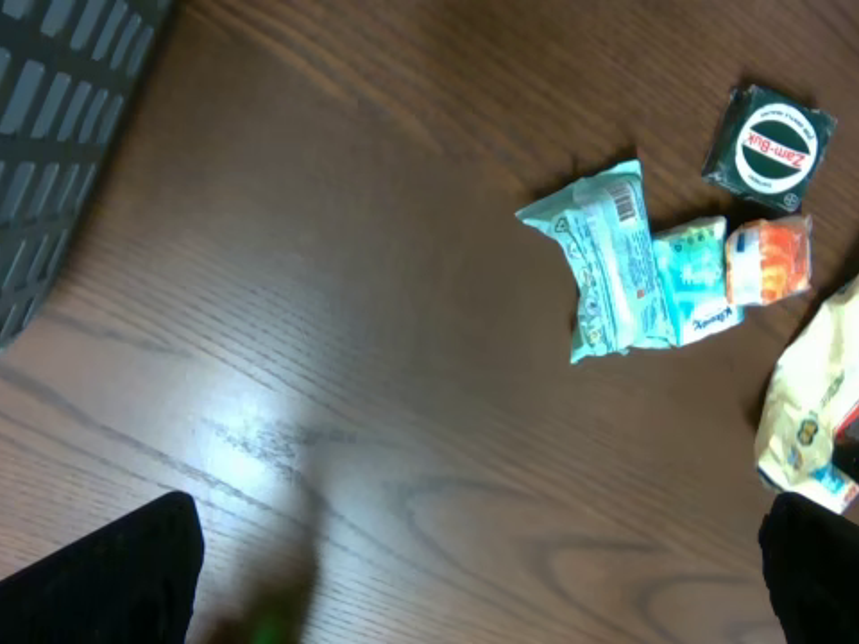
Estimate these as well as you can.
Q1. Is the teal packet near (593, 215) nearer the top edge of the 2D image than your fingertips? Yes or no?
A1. Yes.

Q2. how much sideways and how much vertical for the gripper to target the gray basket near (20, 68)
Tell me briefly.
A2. Jog 158 mm left and 64 mm up.

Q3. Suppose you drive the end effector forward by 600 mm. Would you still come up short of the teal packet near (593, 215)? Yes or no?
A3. no

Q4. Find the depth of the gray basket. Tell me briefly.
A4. It's 200 mm away.

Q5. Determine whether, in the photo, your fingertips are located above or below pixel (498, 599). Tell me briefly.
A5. The fingertips appear above pixel (498, 599) in the photo.

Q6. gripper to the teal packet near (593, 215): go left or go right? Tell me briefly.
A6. Should be right.

